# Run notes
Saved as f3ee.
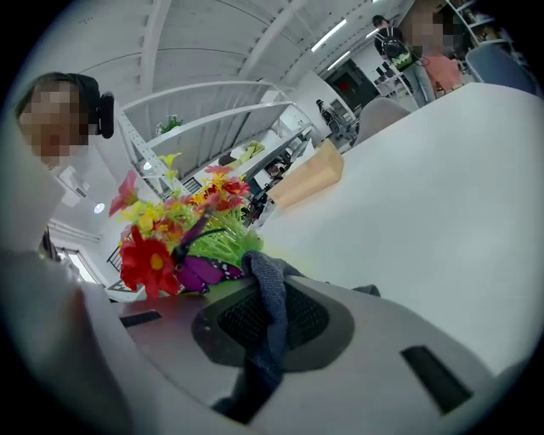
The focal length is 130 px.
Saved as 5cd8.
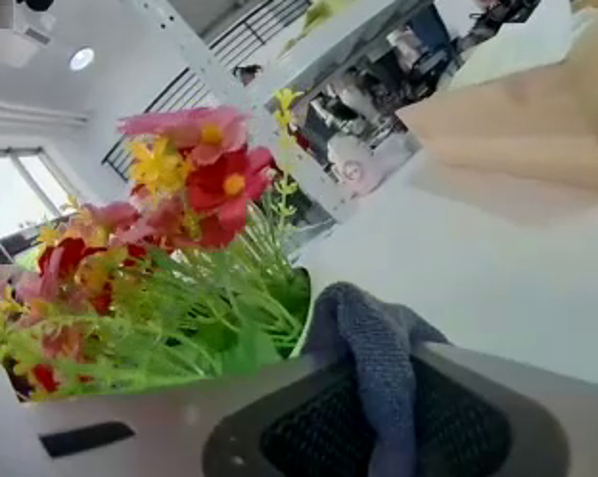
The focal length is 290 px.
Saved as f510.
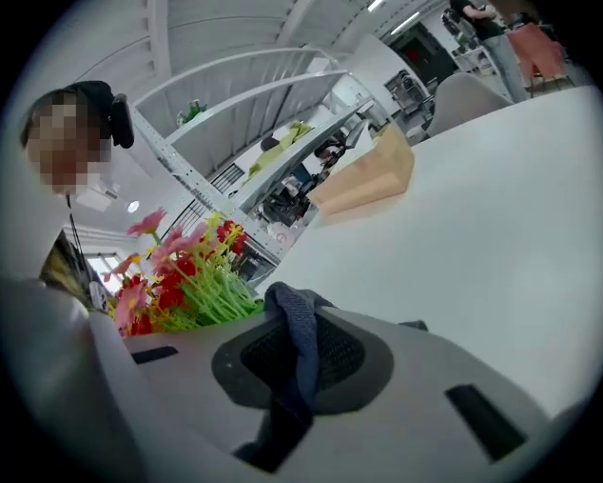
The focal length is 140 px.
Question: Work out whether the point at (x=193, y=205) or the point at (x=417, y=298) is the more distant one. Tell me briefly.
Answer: The point at (x=193, y=205) is more distant.

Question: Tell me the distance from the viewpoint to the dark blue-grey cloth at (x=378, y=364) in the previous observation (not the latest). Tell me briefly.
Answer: It's about 8.6 cm away.

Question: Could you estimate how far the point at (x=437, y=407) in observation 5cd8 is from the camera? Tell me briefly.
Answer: 7.5 cm, roughly.

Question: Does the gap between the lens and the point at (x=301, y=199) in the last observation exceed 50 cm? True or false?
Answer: true

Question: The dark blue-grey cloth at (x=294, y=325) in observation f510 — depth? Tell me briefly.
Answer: I'd say 8.6 cm.

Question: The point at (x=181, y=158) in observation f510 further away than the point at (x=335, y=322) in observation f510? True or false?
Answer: true

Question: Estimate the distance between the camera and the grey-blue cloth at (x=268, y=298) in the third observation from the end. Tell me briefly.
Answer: The depth is 8.1 cm.

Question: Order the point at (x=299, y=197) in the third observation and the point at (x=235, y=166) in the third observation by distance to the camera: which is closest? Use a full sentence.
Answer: The closer one is the point at (x=299, y=197) in the third observation.

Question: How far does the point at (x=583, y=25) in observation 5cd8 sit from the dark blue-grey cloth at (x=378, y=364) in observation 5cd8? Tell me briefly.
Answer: I get 22.2 cm.

